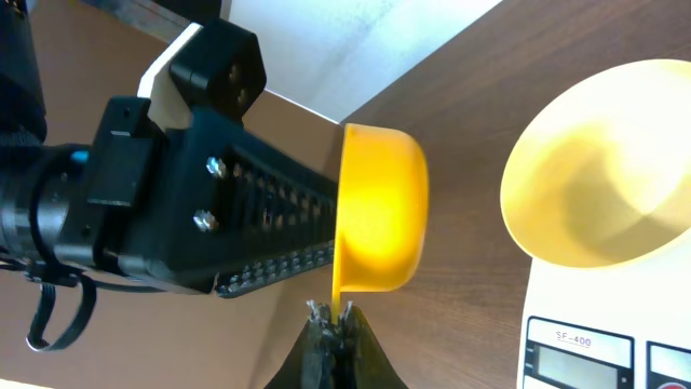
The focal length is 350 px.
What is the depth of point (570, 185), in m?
0.244
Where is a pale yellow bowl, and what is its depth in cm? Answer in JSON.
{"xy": [596, 182], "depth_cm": 23.0}
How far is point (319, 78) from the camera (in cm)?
83.4
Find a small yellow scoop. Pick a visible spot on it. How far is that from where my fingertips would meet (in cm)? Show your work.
Where the fingertips would meet: pixel (341, 322), depth ≈ 9.5 cm
Small yellow scoop: pixel (382, 182), depth ≈ 9.8 cm
Forward = object depth − fingertip depth = 9.8 − 9.5 = 0.3 cm
Right of the fingertips ≈ 1.1 cm
Down from the fingertips ≈ -3.8 cm
Straight-line distance = √(forward² + right² + down²) = √(0.3² + 1.1² + (-3.8)²) = 4.0 cm
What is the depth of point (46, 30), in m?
0.792
